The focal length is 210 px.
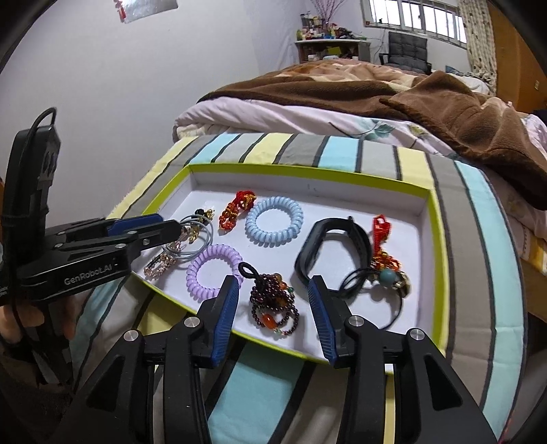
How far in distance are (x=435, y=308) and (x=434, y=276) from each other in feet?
0.088

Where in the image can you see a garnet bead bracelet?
(273, 304)

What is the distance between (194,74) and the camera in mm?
1073

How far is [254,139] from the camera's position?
0.321 meters

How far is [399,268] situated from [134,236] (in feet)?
0.639

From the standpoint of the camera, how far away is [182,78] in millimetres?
1021

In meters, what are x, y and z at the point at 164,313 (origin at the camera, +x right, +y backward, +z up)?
(-0.096, -0.159, -0.075)

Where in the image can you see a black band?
(328, 249)

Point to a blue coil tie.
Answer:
(273,225)

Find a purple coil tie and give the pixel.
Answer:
(212, 270)

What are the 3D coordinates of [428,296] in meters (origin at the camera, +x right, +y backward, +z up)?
(0.113, -0.115, -0.048)

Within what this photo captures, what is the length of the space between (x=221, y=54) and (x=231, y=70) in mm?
171

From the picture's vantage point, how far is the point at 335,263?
16.0 cm

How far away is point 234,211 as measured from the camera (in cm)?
20.3

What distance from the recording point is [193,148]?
0.348 m

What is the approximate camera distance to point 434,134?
315 mm

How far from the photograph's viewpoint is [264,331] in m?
0.136

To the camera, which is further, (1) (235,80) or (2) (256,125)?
(1) (235,80)

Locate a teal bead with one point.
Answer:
[386, 277]

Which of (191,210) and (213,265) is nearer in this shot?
(213,265)

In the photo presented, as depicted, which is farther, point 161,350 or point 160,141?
point 160,141
